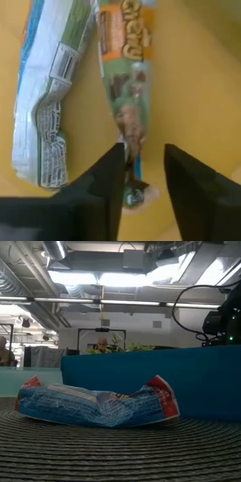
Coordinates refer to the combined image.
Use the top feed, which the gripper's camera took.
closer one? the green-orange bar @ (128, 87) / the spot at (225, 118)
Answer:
The green-orange bar @ (128, 87).
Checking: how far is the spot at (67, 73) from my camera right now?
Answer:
11.5 cm.
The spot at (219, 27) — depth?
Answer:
12.5 cm.
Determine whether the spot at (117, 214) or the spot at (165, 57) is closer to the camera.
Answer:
The spot at (117, 214).
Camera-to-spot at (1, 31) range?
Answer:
13.4 cm.
